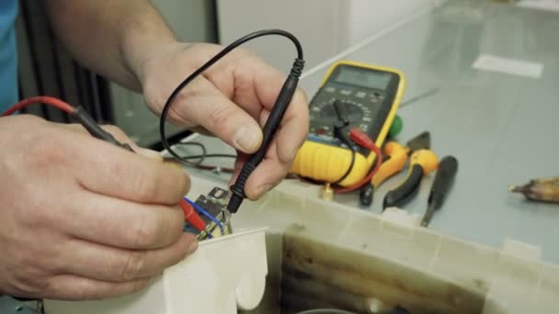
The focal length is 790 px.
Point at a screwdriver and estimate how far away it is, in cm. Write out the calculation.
Location: (440, 186)
Endpoints: (424, 226), (452, 156)
Apparent size = √((452 - 424)² + (226 - 156)²) = 75 px
Real size ≈ 9.7 cm
Distance = focal length × real size / apparent size = 790 × 9.7 / 75 = 102.2 cm
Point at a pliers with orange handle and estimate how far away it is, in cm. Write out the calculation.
Location: (393, 163)
Endpoints: (359, 201), (425, 131)
Apparent size = √((425 - 359)² + (201 - 131)²) = 96 px
Real size ≈ 12.7 cm
Distance = focal length × real size / apparent size = 790 × 12.7 / 96 = 104.5 cm
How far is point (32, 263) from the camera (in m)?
0.71
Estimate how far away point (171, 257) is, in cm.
72.6
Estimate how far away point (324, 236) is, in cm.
88.2
